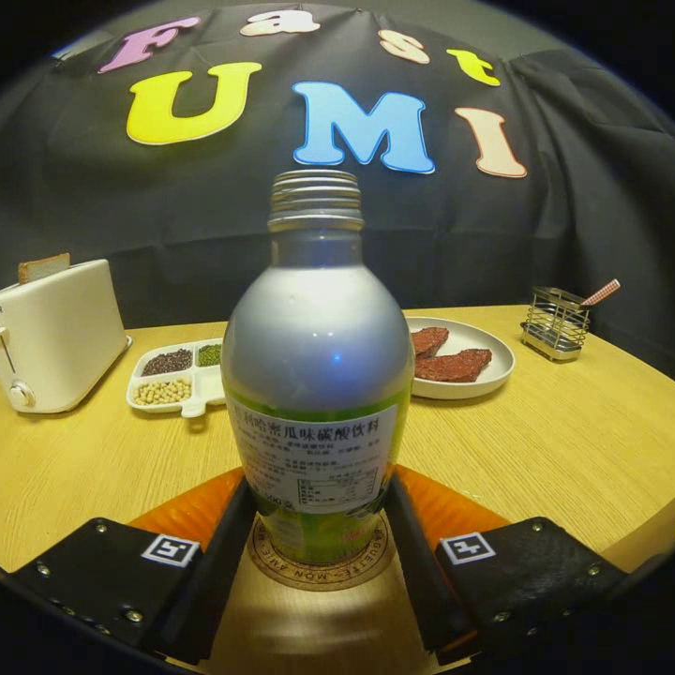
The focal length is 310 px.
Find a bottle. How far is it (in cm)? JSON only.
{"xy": [318, 338], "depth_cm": 7.6}
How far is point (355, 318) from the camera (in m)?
0.080
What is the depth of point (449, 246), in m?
0.665
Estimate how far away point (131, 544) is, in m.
0.060
